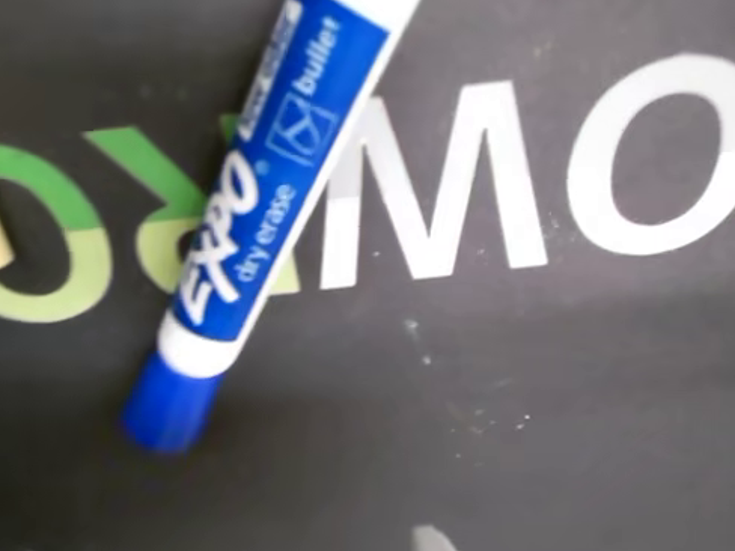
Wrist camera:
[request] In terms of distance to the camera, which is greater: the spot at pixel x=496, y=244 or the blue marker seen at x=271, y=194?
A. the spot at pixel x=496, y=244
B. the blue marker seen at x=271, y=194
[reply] A. the spot at pixel x=496, y=244
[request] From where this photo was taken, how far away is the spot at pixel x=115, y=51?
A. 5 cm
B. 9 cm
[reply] B. 9 cm
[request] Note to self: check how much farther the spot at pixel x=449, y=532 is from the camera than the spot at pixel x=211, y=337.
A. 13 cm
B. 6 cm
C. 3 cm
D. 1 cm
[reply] B. 6 cm
